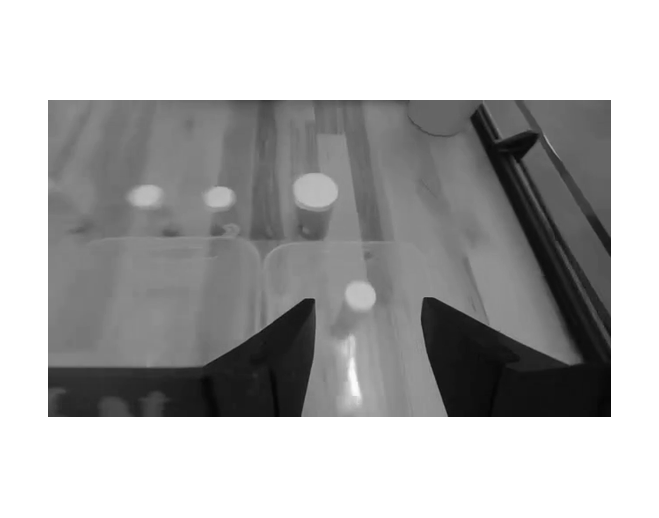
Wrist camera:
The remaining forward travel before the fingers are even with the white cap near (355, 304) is 111 millimeters.
